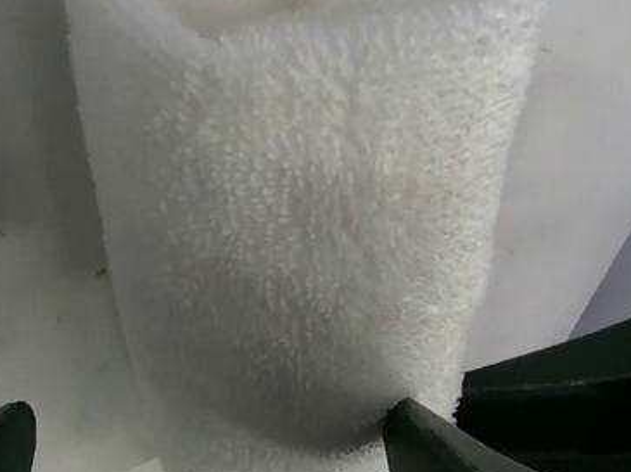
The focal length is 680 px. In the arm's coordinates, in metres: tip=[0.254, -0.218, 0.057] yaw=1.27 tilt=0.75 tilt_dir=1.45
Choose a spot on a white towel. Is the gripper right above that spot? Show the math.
White towel: at (303, 51)
Spot straight below the gripper: (210, 405)
Error right in the picture ≈ 0.009 m
Error up in the picture ≈ 0.080 m
Picture right, in the arm's axes = (cos(yaw), sin(yaw)) = (cos(1.27), sin(1.27)) = (0.296, 0.955)
Picture up, in the arm's axes = (-sin(yaw), cos(yaw)) = (-0.955, 0.296)
Move = error right × picture right + error up × picture up = 0.009 × (0.296, 0.955) + 0.080 × (-0.955, 0.296) = (-0.074, 0.032) m
New position = tip + move = (0.254, -0.218) + (-0.074, 0.032) = (0.180, -0.186) m
Length of the move = √((-0.074)² + 0.032²) = 0.081 m
Lined up (within 0.02 m)? 0.081 ≥ 0.02, so no
